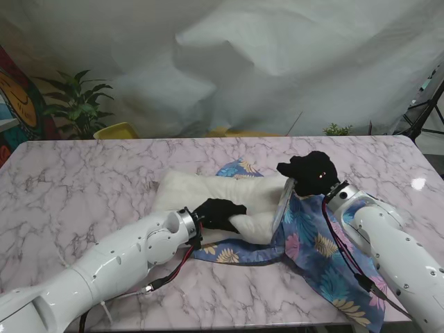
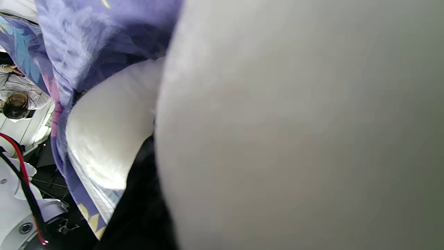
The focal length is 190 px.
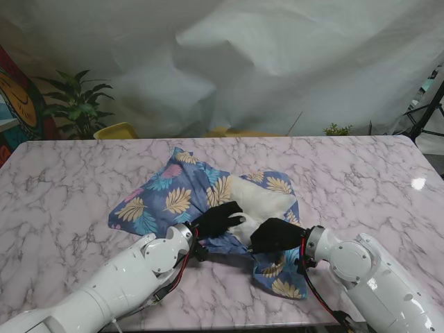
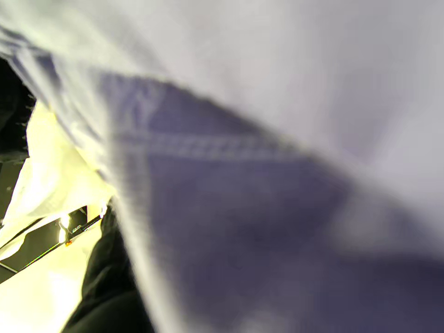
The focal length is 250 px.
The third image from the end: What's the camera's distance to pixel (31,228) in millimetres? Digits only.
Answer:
224
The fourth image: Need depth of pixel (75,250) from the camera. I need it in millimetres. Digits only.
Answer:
879
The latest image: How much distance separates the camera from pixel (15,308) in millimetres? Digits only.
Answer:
806
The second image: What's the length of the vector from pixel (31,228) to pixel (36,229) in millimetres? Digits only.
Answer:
6
